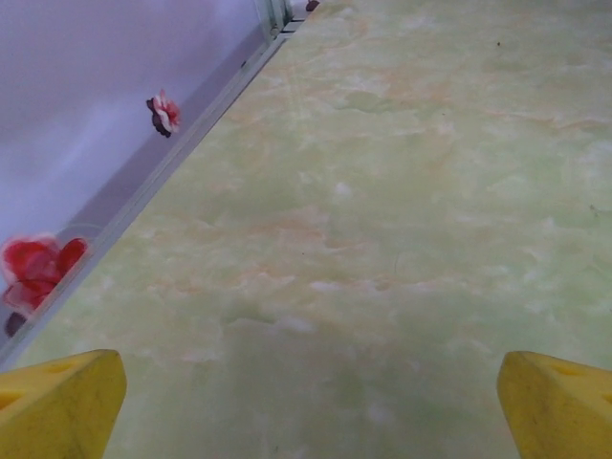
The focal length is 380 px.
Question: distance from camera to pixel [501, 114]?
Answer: Pixel [501, 114] sits about 259 mm away.

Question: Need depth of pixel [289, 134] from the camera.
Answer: Looks like 288 mm.

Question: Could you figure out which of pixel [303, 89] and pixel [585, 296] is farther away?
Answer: I think pixel [303, 89].

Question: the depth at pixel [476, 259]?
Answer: 190 mm from the camera.

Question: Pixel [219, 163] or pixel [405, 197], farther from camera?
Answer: It's pixel [219, 163].

